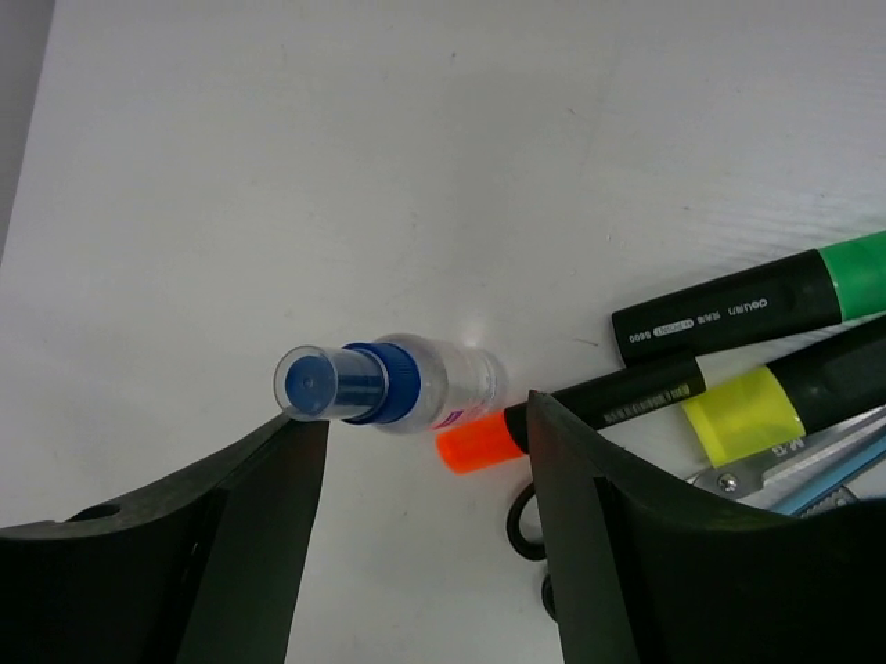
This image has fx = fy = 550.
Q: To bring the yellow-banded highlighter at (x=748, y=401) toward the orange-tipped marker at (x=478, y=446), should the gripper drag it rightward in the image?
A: no
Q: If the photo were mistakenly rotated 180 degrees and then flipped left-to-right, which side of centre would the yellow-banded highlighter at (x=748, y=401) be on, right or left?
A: right
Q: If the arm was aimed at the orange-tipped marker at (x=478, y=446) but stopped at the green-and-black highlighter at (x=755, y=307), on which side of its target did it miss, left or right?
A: right
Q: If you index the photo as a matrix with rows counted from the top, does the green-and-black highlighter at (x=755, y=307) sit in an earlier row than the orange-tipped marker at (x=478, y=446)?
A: yes
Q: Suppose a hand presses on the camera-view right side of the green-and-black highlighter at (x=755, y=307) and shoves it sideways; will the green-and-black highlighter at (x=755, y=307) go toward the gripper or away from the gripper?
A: toward the gripper
